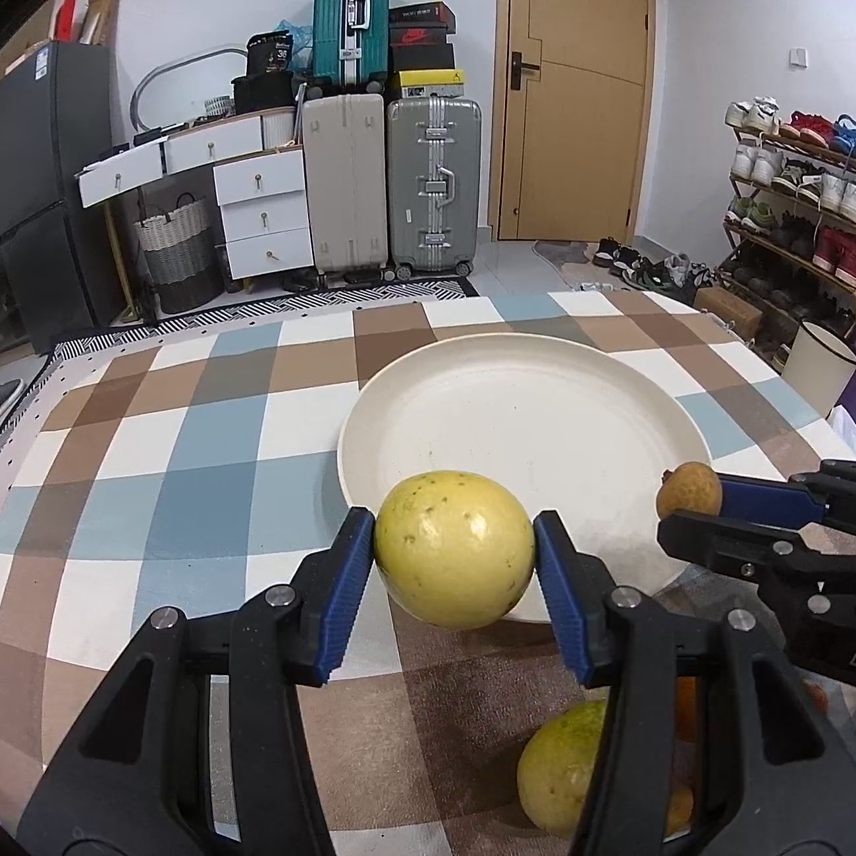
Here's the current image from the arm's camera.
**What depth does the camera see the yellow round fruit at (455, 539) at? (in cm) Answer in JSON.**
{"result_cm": 9.9}

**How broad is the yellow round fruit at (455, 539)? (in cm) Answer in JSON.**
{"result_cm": 4.5}

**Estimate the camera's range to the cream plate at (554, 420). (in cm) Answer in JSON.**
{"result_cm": 24.3}

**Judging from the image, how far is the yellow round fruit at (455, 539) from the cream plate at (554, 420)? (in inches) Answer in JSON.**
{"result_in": 6.2}

